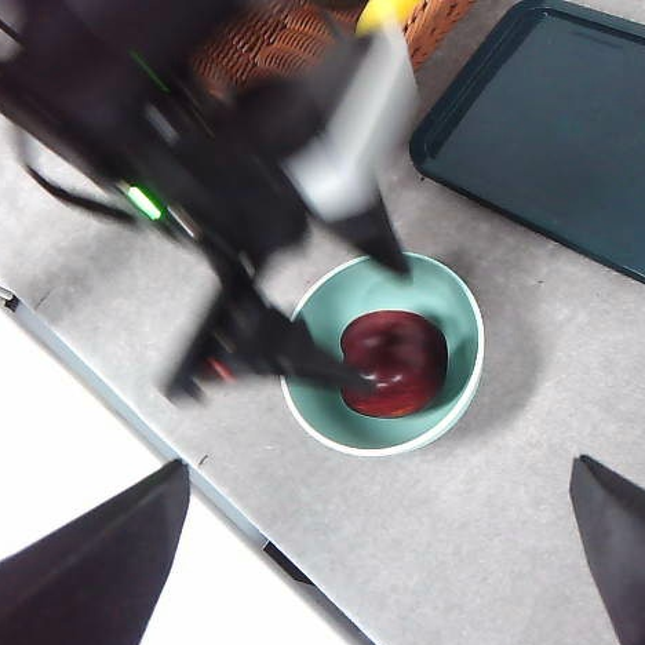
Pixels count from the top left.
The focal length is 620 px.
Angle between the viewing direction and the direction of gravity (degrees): 32°
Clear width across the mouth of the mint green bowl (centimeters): 11.1cm
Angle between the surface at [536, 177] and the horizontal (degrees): 0°
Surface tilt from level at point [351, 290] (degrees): 74°
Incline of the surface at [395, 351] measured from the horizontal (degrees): 15°
